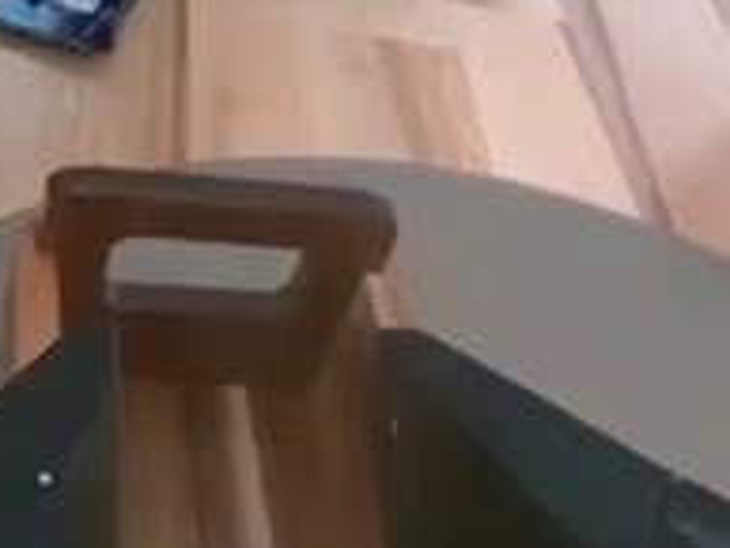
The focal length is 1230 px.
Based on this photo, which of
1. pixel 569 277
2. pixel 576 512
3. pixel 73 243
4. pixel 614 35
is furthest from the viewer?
pixel 614 35

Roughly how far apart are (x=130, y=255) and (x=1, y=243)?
5.8cm

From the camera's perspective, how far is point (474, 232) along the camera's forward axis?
354 millimetres

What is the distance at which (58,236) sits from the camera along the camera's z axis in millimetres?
231

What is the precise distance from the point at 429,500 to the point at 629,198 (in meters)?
0.303

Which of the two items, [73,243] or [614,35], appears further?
[614,35]

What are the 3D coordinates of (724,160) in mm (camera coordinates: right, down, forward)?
(112, -37, 418)

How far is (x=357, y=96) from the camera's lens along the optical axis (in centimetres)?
38.2

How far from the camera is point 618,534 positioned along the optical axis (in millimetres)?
74

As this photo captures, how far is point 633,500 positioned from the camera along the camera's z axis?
78 millimetres

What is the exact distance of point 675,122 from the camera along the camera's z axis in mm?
424

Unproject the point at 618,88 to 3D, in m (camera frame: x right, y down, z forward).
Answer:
(0.083, -0.063, 0.429)

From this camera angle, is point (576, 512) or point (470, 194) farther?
point (470, 194)

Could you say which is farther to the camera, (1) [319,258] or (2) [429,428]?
(1) [319,258]

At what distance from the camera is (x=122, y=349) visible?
0.260 metres

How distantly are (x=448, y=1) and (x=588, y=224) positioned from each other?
109mm

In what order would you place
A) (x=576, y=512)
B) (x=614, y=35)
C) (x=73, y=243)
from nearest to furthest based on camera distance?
(x=576, y=512)
(x=73, y=243)
(x=614, y=35)

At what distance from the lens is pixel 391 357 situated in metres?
0.106

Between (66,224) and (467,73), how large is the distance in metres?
0.207

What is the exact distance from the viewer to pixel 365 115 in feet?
1.236

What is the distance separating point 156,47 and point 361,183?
0.252ft

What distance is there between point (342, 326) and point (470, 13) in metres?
0.205

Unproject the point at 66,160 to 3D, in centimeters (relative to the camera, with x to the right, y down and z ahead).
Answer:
(-8.0, -3.0, 32.3)
